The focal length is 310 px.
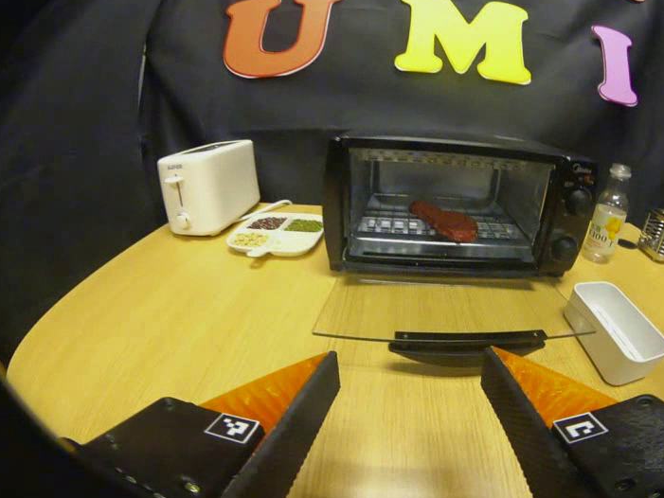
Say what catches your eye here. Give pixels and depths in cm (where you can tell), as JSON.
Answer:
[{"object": "clear bottle", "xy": [606, 214]}, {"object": "black handle", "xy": [467, 346], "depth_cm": 22.6}, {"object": "light wooden round table", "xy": [190, 327], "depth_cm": 33.1}, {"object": "white toaster", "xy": [208, 185], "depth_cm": 50.7}, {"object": "black electric oven", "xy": [456, 205]}, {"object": "wire holder", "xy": [663, 234]}]

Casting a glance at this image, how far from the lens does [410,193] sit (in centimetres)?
56.4

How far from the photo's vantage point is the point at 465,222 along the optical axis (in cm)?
41.1

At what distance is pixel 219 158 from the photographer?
508 millimetres

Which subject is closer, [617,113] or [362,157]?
[362,157]

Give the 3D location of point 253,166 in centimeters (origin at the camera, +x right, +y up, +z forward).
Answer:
(-18.8, 20.6, 65.6)

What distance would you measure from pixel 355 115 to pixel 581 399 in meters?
0.708

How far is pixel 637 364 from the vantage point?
5.78 inches

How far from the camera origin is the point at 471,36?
0.497 metres

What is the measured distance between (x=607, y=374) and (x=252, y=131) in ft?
2.780

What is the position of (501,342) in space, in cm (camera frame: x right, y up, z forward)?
(13.9, -9.5, 21.9)

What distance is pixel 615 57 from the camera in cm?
37.3

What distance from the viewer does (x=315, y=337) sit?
31.3cm

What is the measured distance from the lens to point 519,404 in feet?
0.264

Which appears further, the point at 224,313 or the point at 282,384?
the point at 224,313

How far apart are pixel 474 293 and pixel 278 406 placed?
1.074ft

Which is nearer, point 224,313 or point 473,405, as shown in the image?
point 473,405

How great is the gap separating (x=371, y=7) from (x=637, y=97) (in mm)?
808
